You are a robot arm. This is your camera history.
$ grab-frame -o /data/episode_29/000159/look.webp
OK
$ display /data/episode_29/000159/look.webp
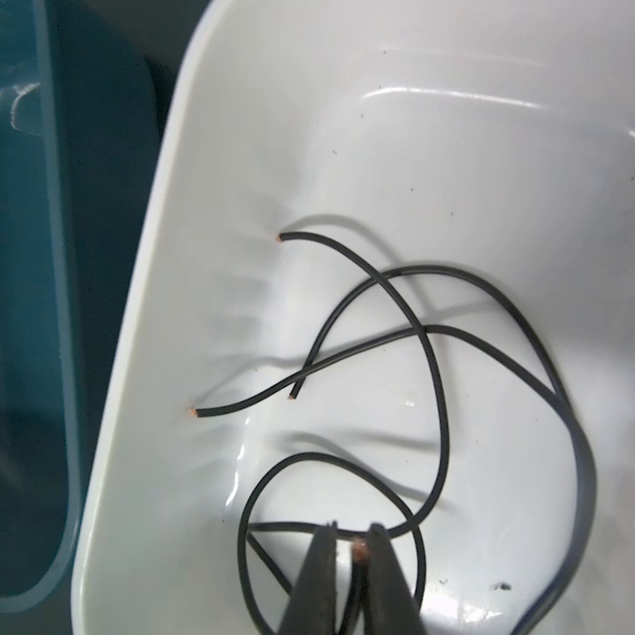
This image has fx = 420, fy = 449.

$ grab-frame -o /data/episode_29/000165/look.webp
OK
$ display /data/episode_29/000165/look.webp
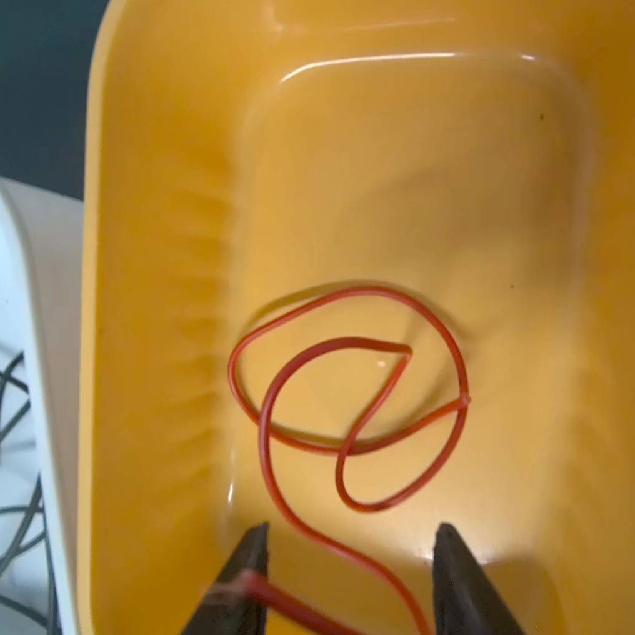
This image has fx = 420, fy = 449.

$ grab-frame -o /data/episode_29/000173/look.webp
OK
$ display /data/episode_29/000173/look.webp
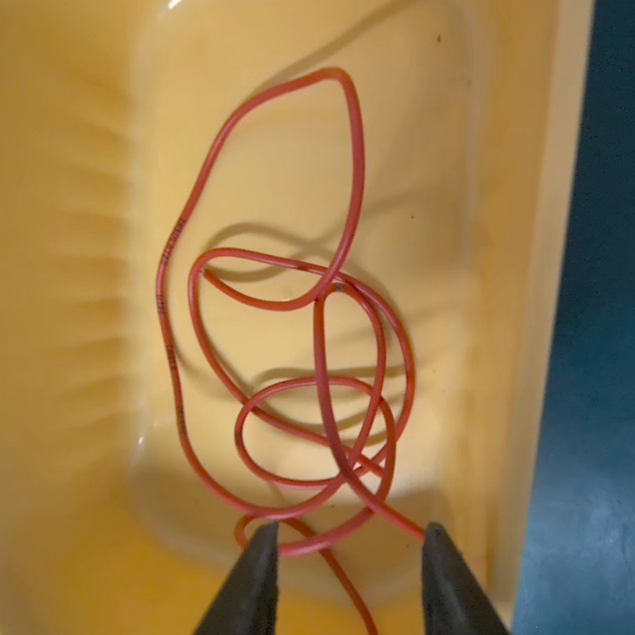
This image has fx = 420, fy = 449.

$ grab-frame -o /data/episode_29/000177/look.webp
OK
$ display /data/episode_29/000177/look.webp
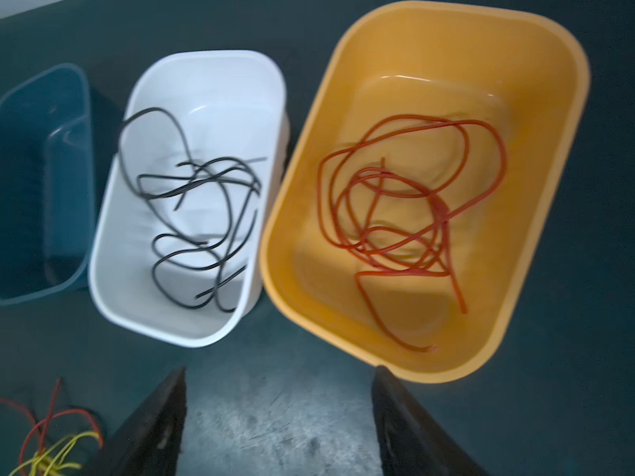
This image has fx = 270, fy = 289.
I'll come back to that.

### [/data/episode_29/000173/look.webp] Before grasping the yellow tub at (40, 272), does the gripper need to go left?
Yes

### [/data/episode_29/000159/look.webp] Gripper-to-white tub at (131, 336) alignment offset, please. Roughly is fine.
7 cm to the left, 2 cm up

